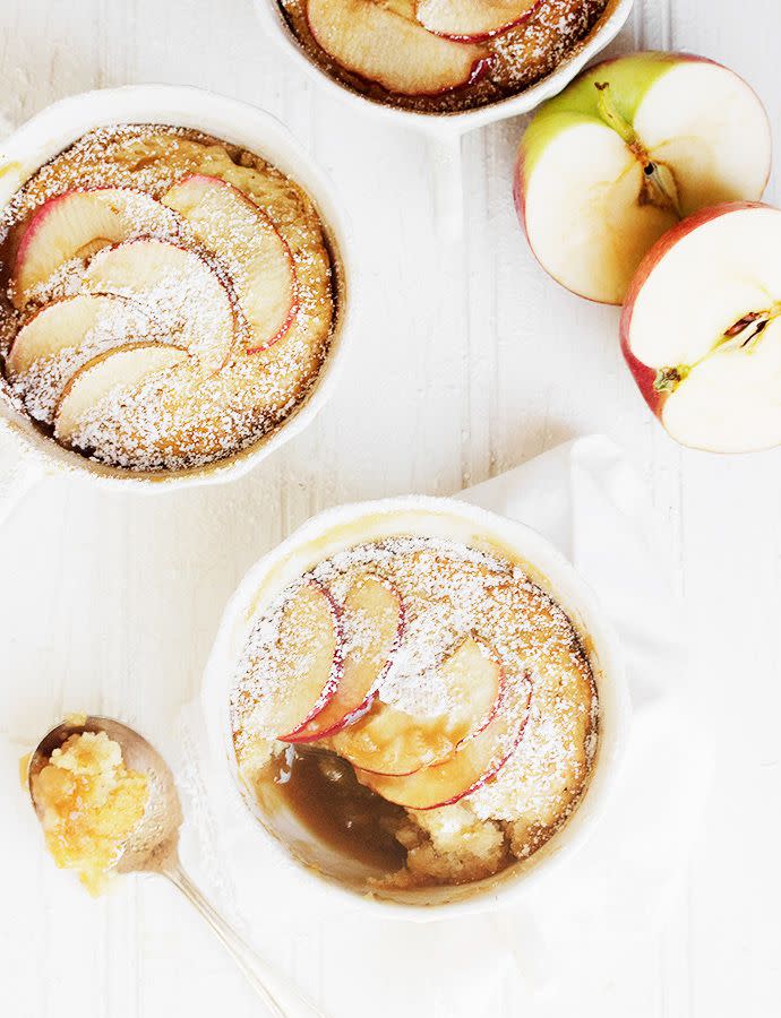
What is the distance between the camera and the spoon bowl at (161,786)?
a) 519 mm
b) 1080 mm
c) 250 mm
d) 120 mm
a

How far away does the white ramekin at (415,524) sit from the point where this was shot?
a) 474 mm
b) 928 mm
a

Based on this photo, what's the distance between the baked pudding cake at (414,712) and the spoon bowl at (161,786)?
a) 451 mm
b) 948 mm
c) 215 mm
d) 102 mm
d

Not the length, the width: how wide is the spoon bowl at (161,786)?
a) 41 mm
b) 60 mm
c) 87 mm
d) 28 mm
a

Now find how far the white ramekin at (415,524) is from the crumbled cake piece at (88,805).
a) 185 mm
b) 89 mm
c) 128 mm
c

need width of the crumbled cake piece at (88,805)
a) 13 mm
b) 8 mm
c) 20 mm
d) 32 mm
d

